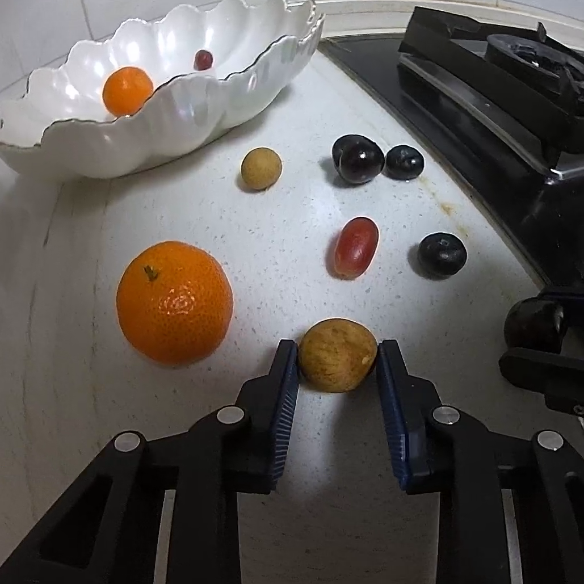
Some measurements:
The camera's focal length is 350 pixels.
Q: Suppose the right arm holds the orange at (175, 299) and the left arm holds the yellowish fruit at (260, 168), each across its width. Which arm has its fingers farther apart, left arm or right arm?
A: right arm
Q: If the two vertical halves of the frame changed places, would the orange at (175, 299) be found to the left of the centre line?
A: no
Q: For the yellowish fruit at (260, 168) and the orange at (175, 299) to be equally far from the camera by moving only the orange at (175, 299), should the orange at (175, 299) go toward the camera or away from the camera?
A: away from the camera
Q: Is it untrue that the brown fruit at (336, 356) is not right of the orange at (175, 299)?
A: yes
